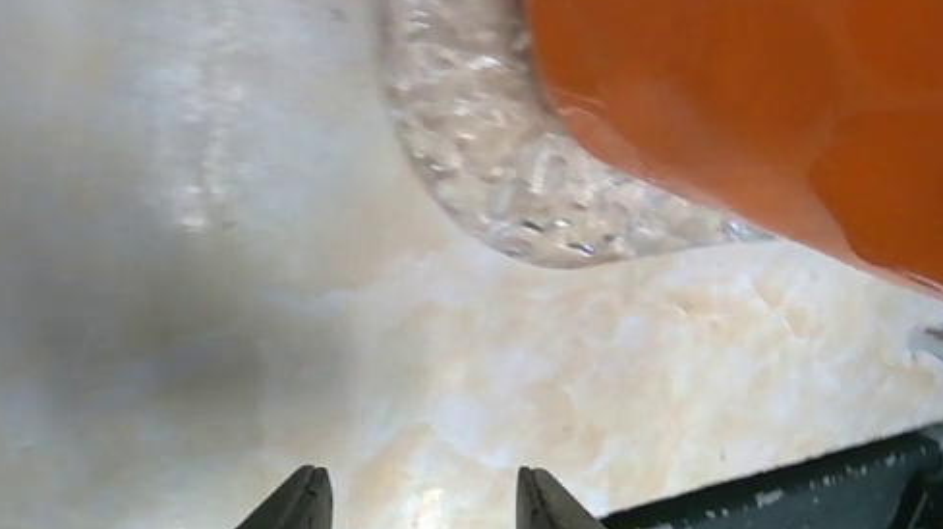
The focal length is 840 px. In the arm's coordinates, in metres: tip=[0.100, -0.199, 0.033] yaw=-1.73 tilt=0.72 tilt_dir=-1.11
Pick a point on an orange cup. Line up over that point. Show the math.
Orange cup: pixel (916, 83)
Where the gripper would land: (340, 421)
Gap right in the image ≈ 0.030 m
Gap up in the image ≈ 0.073 m
Image right, in the arm's axes = (cos(yaw), sin(yaw)) = (cos(-1.73), sin(-1.73)) = (-0.159, -0.987)
Image up, in the arm's axes = (-sin(yaw), cos(yaw)) = (0.987, -0.159)
Move = gap right × image right + gap up × image up = 0.030 × (-0.159, -0.987) + 0.073 × (0.987, -0.159) = (0.067, -0.041) m
Goal = tip + move = (0.100, -0.199) + (0.067, -0.041) = (0.167, -0.240) m
Distance to move = √(0.067² + (-0.041)²) = 0.079 m
Lined up before the move (within 0.02 m)? 0.079 ≥ 0.02, so no
